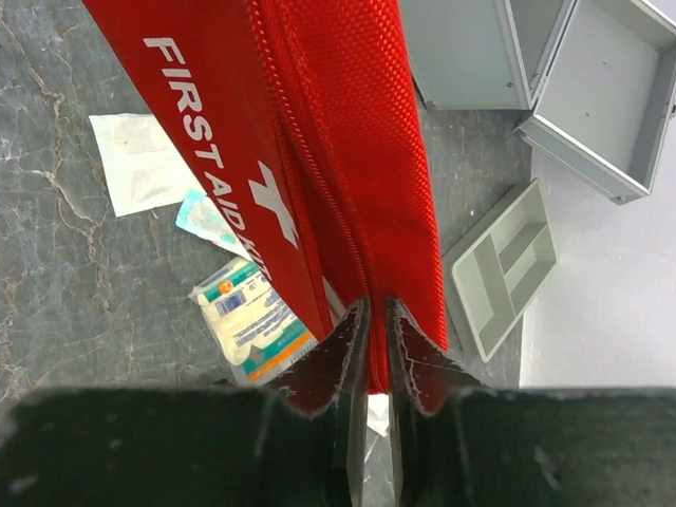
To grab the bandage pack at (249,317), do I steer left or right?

Looks like left.

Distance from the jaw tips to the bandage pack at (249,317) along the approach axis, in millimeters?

104 millimeters.

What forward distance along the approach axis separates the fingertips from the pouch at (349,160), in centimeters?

0.8 centimeters or so.

